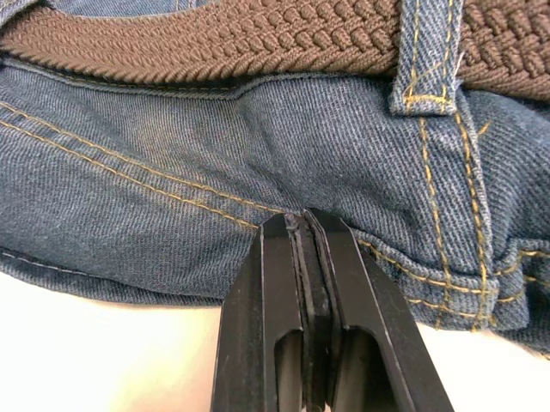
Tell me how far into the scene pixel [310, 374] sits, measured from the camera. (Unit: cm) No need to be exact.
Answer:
It's about 6 cm away.
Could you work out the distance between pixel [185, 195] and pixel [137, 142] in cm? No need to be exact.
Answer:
Estimated: 3 cm.
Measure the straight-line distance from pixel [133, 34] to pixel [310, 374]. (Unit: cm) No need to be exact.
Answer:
Approximately 12 cm.
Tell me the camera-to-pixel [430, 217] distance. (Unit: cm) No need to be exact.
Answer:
I'd estimate 7 cm.
